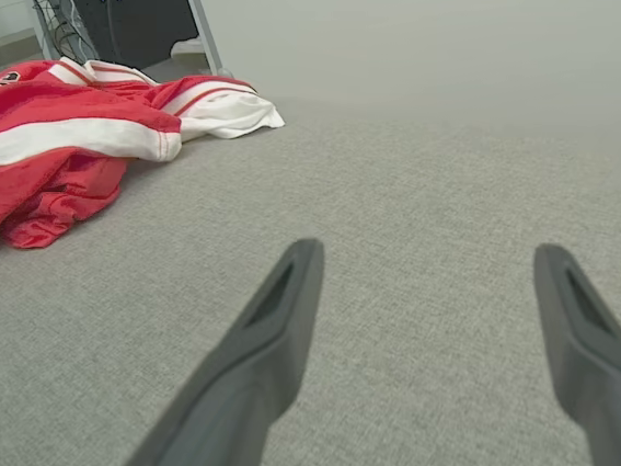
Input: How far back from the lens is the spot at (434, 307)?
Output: Approximately 0.232 m
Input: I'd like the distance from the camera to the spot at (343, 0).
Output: Approximately 0.802 m
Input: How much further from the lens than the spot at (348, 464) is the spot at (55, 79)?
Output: Approximately 0.253 m
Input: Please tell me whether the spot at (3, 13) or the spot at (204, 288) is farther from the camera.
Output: The spot at (3, 13)
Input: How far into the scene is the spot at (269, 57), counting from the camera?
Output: Approximately 1.000 m
